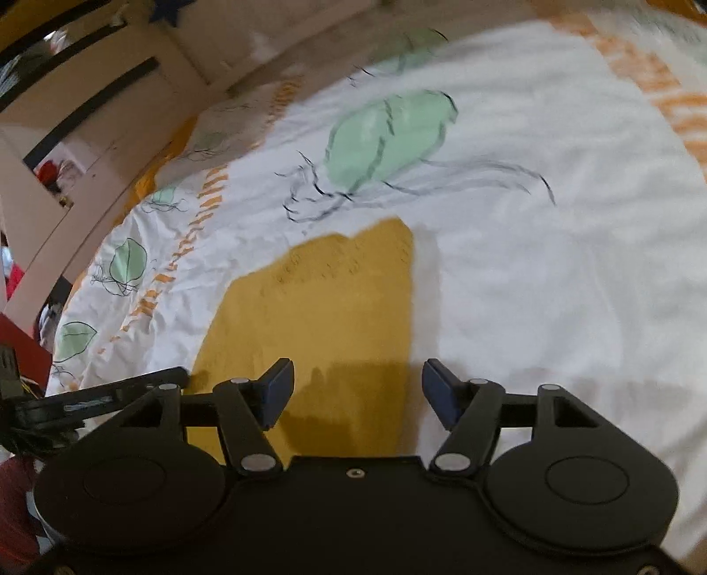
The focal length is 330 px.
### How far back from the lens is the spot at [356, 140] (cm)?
46.9 centimeters

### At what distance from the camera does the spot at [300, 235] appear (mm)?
392 millimeters

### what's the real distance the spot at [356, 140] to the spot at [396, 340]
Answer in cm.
37.6 centimeters

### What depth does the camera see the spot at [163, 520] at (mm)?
36 millimeters

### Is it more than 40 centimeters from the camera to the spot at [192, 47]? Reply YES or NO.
YES

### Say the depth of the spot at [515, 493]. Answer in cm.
4.5 centimeters

